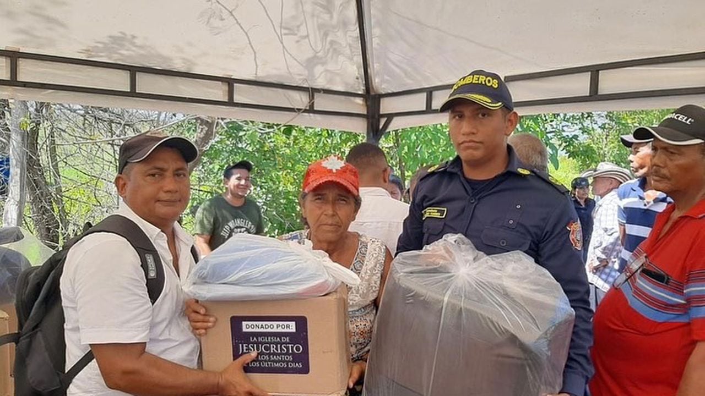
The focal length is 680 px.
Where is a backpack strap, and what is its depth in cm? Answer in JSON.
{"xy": [146, 265], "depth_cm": 162.2}
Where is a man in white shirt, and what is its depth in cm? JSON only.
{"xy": [605, 231], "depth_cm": 414.1}
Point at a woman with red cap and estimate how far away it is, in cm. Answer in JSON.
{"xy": [345, 247], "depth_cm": 201.3}
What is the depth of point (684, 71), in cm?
281.8
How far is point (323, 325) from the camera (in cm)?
157.4
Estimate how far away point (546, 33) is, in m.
3.13
